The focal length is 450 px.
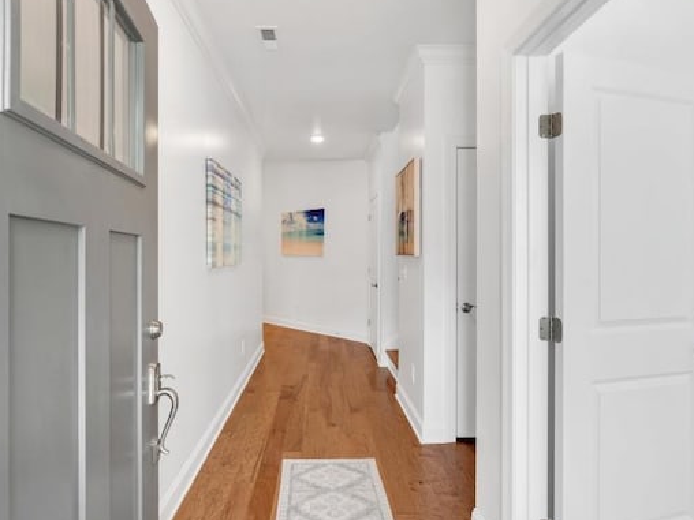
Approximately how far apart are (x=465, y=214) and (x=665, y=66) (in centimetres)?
148

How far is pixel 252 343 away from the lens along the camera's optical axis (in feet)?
15.2

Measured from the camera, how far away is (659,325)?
5.53 feet

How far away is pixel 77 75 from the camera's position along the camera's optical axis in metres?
0.68

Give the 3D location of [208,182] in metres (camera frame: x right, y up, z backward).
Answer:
(-0.86, 0.48, -2.71)

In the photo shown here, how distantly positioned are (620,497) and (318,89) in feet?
10.6

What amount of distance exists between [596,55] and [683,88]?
373mm

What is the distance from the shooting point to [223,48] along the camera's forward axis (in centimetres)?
286

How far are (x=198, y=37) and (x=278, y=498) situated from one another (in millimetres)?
2532

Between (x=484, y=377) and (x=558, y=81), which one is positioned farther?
(x=484, y=377)

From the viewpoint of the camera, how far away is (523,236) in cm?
158

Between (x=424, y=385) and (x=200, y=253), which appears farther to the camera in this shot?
(x=424, y=385)

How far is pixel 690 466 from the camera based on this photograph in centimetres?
172

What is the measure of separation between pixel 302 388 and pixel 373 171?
2.93 m

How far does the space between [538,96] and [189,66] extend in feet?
5.83

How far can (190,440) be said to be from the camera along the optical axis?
2.35 meters

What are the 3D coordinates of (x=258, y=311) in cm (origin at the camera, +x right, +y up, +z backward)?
(-102, -59, -511)

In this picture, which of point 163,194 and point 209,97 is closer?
point 163,194

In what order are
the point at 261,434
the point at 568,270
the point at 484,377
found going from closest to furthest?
the point at 568,270 → the point at 484,377 → the point at 261,434

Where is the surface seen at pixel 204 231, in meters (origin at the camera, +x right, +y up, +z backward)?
(-0.87, 0.18, -2.68)

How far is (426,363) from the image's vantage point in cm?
304

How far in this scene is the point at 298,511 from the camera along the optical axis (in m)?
2.15

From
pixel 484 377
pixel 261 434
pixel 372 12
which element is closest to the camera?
pixel 484 377
